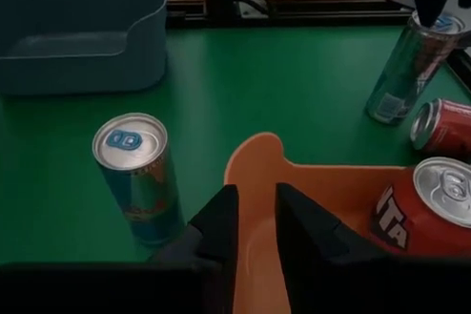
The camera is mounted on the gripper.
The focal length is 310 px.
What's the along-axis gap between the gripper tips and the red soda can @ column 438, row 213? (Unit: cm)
The red soda can @ column 438, row 213 is 7.0 centimeters ahead.
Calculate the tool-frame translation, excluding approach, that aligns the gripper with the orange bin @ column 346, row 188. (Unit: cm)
You'd move 10.8 centimeters to the right and 8.5 centimeters down.
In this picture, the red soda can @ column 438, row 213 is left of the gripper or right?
Hmm, right.
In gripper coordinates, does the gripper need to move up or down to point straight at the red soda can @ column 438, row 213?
Go down.
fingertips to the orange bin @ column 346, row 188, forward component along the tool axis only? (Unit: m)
0.163 meters.
